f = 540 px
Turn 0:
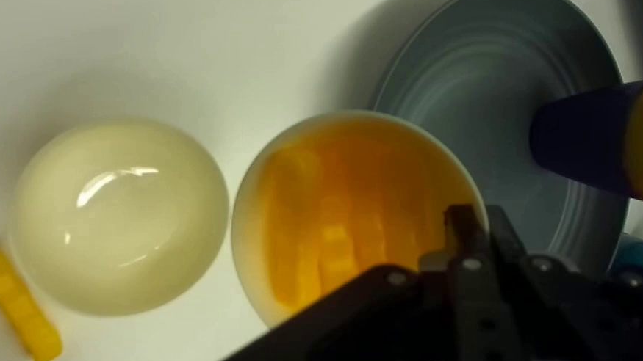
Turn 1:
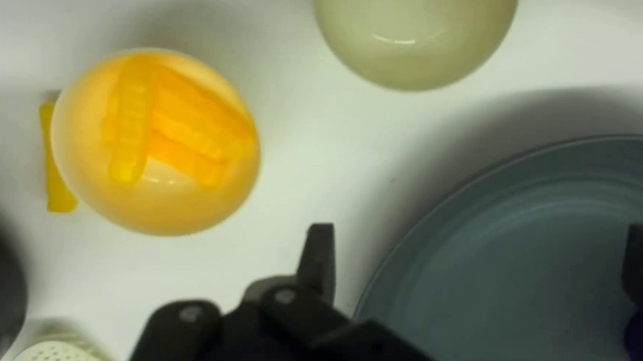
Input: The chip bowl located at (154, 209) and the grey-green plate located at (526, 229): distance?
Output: about 18.7cm
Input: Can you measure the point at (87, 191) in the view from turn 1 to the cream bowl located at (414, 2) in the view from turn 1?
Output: about 16.3cm
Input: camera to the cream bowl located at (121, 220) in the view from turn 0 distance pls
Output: about 24.7cm
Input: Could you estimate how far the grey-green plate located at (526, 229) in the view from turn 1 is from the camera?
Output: about 28.2cm
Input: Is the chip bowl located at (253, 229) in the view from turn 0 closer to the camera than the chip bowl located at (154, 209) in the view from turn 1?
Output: yes
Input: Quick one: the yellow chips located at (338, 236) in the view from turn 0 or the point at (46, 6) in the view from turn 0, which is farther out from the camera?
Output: the point at (46, 6) in the view from turn 0
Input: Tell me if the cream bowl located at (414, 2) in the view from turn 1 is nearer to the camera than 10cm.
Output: no
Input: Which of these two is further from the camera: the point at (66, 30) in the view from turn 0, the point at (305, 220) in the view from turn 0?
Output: the point at (66, 30) in the view from turn 0
